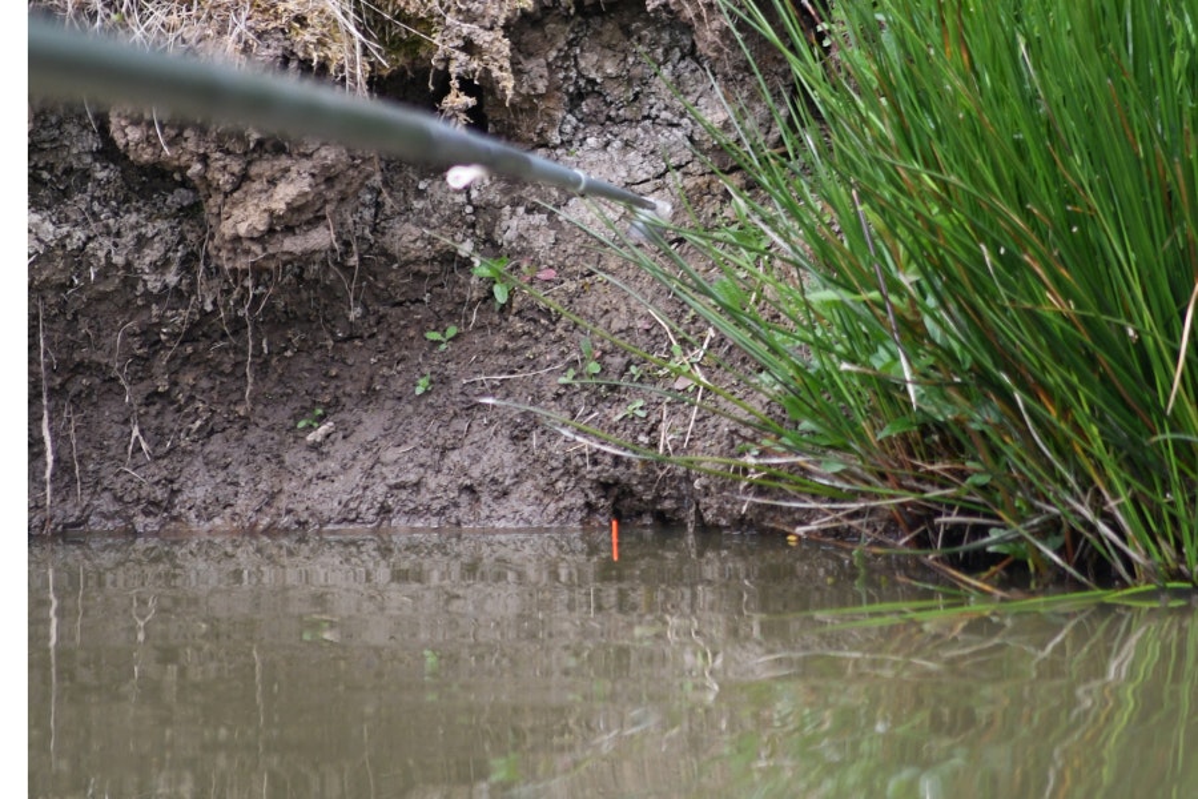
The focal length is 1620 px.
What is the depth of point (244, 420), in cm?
193.6
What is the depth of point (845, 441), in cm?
146.6
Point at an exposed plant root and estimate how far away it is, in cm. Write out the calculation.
Position in the image: (45, 425)
Opposite edges: (40, 302), (48, 532)
Span in pixels = √((48 - 40)² + (532 - 302)²) = 230 px
Real span ≈ 27.0 cm
Distance = focal length · real span / span in pixels = 1620 · 27.0 / 230 = 190.2 cm
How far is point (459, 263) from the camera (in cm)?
194.6
